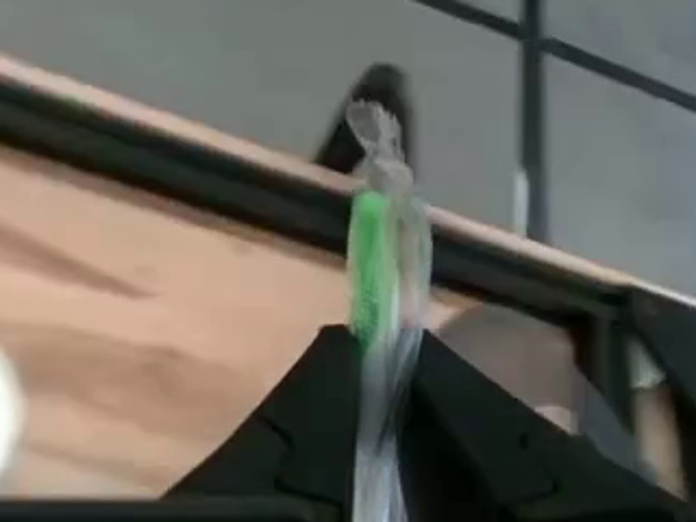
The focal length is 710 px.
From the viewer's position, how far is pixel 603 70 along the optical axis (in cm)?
201.7

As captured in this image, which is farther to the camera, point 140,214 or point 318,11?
point 318,11

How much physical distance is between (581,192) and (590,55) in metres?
0.533

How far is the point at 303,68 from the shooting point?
1.615m

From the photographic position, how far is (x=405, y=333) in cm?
10.4

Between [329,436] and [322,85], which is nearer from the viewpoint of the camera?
[329,436]

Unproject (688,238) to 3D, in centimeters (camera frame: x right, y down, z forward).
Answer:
(83.9, -5.8, 179.0)

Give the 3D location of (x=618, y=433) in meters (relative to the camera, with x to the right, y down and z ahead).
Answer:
(0.115, 0.073, 0.309)

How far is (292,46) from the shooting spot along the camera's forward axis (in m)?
1.640

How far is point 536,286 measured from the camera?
1.092 ft

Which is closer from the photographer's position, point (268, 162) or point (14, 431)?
point (14, 431)

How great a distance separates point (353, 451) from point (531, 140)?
1777mm

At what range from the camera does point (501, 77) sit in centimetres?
184.0

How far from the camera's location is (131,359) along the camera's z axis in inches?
10.35

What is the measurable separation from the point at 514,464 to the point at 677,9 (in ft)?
8.646

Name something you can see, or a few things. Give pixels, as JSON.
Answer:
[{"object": "clear wrapper", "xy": [370, 307]}]

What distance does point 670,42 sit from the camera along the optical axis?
221.5 cm

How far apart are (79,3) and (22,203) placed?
1.397m
